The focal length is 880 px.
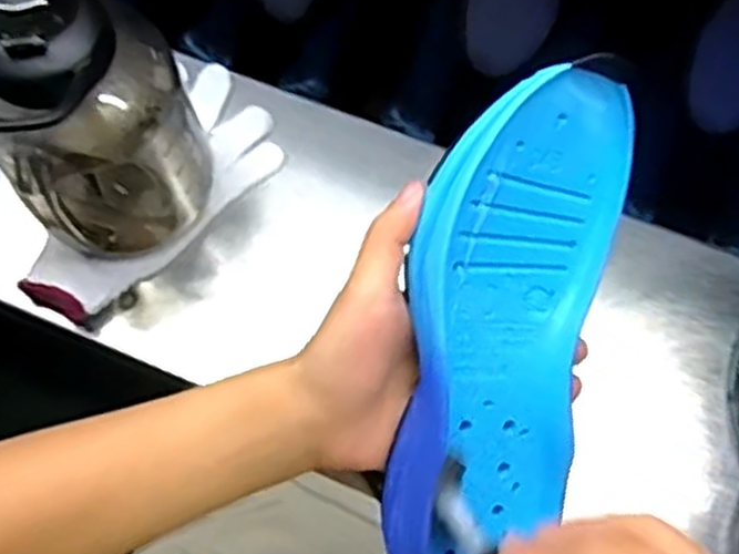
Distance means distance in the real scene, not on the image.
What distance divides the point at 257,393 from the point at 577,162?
167mm

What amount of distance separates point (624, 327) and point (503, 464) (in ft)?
0.93

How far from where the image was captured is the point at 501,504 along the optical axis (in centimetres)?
39.0

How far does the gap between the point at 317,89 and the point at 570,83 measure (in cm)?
41.4

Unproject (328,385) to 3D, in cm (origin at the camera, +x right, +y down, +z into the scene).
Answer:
(-1.7, 4.4, 35.8)

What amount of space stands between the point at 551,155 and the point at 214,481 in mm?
194

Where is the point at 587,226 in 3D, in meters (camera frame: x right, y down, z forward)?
(0.097, -0.022, 0.386)

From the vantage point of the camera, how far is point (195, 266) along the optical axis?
0.67 m

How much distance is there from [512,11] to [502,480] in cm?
47.0

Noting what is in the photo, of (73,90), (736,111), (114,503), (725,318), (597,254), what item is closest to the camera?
(114,503)

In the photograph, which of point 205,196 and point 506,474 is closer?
point 506,474

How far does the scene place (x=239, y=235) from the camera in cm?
67.6

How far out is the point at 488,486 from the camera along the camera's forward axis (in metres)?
0.39

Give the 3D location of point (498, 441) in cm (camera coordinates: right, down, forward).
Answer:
(5.7, 7.2, 38.4)

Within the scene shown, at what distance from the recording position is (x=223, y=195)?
665mm

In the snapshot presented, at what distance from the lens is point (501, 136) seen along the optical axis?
349mm

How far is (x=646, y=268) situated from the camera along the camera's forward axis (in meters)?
0.64

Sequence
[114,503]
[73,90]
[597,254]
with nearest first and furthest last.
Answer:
[114,503] < [597,254] < [73,90]

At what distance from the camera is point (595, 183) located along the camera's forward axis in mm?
381

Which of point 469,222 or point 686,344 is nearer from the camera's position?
point 469,222

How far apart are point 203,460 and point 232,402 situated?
0.083 feet

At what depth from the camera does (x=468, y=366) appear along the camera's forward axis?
0.37 metres

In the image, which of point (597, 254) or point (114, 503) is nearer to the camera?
point (114, 503)
